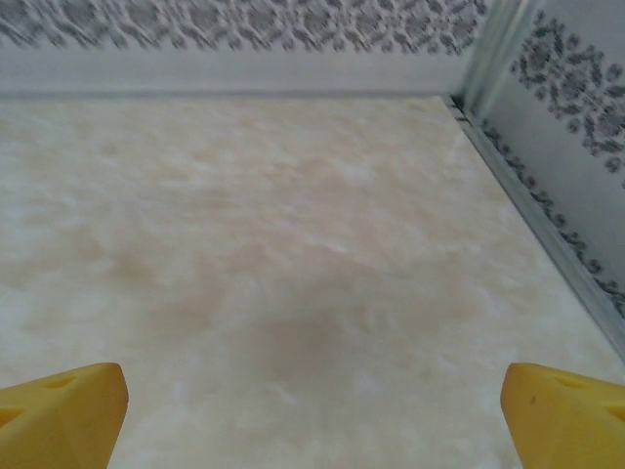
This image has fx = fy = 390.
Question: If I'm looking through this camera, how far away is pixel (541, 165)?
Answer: Looking through the camera, pixel (541, 165) is about 0.422 m away.

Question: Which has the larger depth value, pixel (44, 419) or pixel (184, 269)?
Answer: Comparing how far pixel (44, 419) and pixel (184, 269) are from the camera, the farther is pixel (184, 269).

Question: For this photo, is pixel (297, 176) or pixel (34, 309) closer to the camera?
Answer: Of the two, pixel (297, 176) and pixel (34, 309), the one nearest the camera is pixel (34, 309).

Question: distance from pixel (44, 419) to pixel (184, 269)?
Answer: The direct distance between pixel (44, 419) and pixel (184, 269) works out to 0.217 m.

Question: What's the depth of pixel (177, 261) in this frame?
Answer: Along the camera's viewing axis, pixel (177, 261) is 0.282 m out.

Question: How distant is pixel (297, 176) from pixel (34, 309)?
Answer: The estimated distance from pixel (297, 176) to pixel (34, 309) is 0.224 m.

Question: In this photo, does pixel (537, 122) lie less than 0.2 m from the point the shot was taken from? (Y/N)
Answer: N

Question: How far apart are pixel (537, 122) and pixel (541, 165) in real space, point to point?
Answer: The distance of pixel (537, 122) from pixel (541, 165) is about 0.049 m.

